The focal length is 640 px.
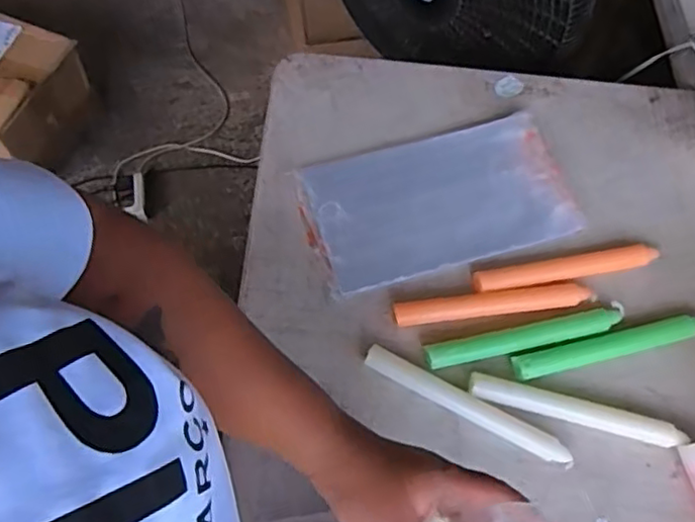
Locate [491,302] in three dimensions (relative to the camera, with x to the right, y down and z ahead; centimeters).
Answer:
(14.4, 4.1, 65.4)

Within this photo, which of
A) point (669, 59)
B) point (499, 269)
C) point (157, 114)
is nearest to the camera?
point (499, 269)

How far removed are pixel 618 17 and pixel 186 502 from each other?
1413 millimetres

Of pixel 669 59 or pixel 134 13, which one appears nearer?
pixel 669 59

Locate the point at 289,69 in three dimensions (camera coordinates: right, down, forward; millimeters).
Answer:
(-72, -236, 761)

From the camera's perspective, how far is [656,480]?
616 millimetres

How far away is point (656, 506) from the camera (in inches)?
23.87

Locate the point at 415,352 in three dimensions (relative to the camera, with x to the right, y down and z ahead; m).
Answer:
(0.065, 0.087, 0.630)

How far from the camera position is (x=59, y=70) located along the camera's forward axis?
4.160ft

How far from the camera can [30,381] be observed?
8.46 inches

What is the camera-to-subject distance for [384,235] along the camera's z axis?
678 millimetres

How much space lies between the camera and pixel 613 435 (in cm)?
61.8

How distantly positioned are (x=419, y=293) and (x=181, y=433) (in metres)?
0.42

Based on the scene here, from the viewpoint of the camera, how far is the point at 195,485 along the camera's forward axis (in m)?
0.26

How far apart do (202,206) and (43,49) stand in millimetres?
486

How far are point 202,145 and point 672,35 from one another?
42.25 inches

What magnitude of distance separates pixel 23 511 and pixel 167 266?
18.6 cm

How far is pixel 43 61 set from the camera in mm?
1273

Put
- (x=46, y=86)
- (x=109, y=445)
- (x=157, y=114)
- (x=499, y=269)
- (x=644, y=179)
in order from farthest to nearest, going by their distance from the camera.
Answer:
(x=157, y=114) → (x=46, y=86) → (x=644, y=179) → (x=499, y=269) → (x=109, y=445)

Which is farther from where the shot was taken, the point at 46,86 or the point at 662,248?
the point at 46,86

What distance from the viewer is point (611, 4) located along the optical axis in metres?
1.36

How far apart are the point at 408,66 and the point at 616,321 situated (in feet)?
1.25

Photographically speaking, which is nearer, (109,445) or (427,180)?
(109,445)
